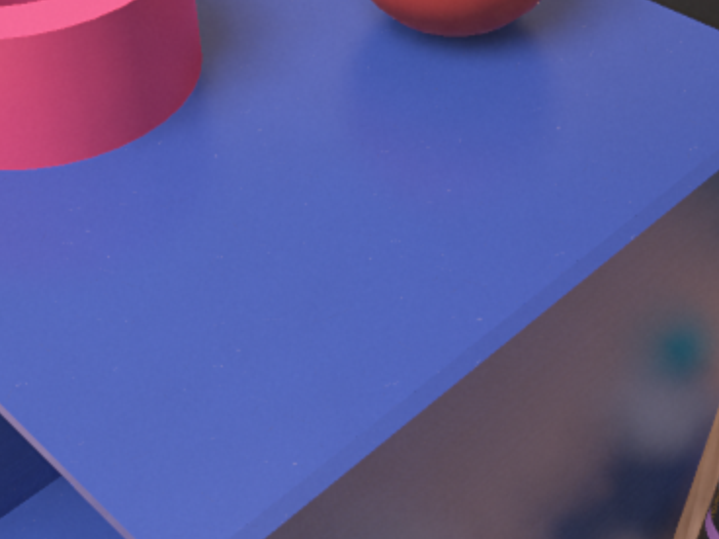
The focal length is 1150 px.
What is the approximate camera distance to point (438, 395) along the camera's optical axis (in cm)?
29.6

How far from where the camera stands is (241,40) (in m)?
0.42

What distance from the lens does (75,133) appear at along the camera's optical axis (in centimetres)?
36.0

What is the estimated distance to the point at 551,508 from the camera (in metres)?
0.41

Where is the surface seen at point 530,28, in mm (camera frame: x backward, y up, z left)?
(-421, 87, -62)

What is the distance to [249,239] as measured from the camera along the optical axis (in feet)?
1.12

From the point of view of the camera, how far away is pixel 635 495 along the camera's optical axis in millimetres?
491

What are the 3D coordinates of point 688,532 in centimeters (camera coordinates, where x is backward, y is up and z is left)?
(-62.5, -14.3, -17.8)

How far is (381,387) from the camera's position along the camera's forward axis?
29.8cm

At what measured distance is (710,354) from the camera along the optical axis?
463 mm

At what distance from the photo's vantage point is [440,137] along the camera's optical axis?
37.5cm
